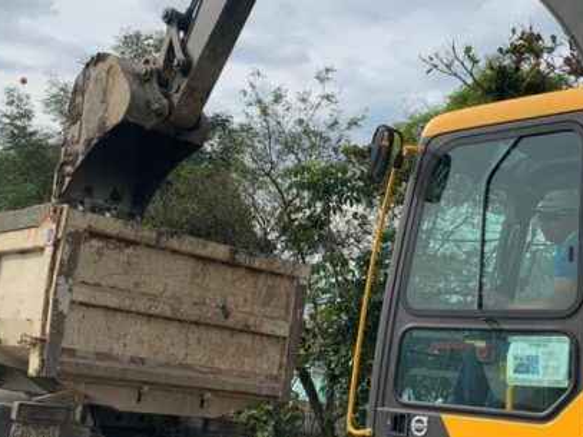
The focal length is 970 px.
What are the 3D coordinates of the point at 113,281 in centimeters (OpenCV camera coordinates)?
(-110, 39, 605)

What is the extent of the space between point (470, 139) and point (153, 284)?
311cm

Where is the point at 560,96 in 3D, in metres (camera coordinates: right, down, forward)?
(0.96, -0.44, 3.46)

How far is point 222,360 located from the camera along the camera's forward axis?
6.65 m

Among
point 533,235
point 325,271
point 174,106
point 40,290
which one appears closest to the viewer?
point 533,235

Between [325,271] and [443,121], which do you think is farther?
[325,271]

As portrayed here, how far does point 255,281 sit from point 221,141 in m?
9.89

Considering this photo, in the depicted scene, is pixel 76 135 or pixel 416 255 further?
pixel 76 135

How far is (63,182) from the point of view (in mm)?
7256

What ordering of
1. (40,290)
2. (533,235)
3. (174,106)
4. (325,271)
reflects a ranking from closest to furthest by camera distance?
1. (533,235)
2. (40,290)
3. (174,106)
4. (325,271)

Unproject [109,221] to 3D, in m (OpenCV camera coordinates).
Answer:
(-1.11, 0.02, 6.01)

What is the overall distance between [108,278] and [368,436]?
9.17 ft

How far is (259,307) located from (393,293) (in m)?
3.21

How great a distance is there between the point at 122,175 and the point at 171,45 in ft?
3.39

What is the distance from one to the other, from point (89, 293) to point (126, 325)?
0.38m

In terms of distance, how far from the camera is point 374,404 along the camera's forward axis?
143 inches

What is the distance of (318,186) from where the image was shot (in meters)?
11.5

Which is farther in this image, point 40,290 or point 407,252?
point 40,290

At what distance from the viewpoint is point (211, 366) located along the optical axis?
6.59 metres

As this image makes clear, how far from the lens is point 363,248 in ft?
38.4

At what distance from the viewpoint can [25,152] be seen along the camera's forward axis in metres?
22.9

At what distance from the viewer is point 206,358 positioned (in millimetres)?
6563

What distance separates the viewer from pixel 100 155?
709 centimetres
